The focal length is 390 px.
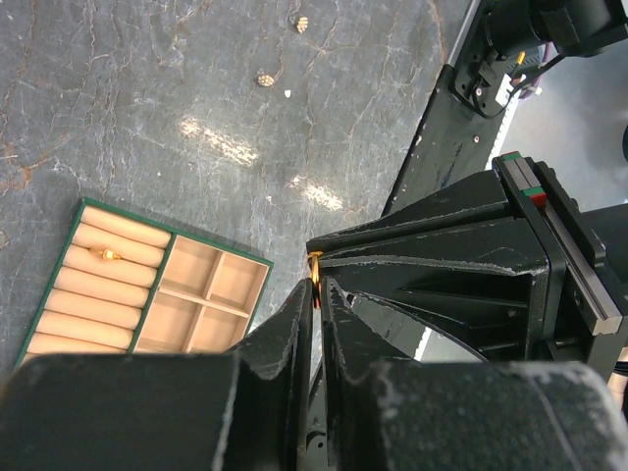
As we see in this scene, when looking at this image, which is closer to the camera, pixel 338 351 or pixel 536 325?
pixel 338 351

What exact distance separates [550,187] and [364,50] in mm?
305

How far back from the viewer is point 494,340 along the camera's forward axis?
6.64 inches

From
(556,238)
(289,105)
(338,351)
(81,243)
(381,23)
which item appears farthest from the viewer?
(381,23)

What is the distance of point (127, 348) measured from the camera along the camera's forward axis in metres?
0.295

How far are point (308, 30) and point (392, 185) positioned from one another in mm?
176

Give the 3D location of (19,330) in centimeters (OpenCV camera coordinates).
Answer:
(-21.8, 6.8, 27.6)

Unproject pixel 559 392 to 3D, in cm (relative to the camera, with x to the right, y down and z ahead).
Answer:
(2.0, 1.3, 3.2)

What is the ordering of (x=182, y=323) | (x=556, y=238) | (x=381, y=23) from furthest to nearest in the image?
(x=381, y=23) → (x=182, y=323) → (x=556, y=238)

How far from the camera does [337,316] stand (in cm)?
10.1

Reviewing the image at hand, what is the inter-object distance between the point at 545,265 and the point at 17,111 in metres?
0.327

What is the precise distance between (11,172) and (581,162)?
0.706m

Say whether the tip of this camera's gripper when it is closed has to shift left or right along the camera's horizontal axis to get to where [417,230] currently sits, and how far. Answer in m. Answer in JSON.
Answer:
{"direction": "right", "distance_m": 0.039}

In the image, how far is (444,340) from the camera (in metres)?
0.486

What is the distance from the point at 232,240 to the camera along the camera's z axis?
0.344 meters

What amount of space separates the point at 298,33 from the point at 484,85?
0.243 m

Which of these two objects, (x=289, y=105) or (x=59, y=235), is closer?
(x=59, y=235)

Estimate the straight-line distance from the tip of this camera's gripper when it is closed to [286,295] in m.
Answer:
0.233

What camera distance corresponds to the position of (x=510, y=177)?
5.83 inches

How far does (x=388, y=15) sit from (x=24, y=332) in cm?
43.2

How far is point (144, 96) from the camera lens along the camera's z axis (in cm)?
29.8

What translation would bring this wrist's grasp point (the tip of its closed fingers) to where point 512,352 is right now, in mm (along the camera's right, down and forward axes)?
(87, 33, 20)

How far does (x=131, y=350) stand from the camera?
294mm

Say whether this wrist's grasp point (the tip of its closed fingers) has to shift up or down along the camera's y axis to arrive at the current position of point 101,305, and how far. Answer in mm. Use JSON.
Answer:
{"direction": "down", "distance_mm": 32}

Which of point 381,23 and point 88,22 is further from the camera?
point 381,23

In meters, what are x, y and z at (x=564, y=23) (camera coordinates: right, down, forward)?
(0.233, -0.204, 0.362)

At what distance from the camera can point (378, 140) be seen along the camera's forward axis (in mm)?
408
